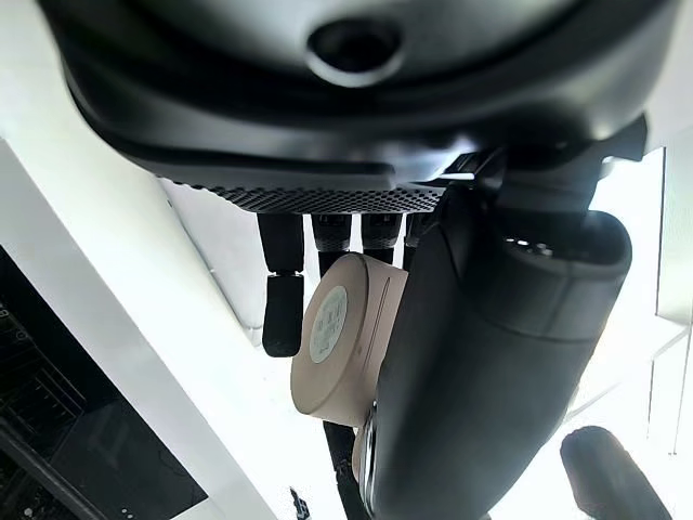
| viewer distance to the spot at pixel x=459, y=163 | 6.4 centimetres |
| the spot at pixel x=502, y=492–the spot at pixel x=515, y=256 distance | 6.0 centimetres |
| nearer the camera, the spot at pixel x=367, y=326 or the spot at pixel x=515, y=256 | The spot at pixel x=515, y=256 |
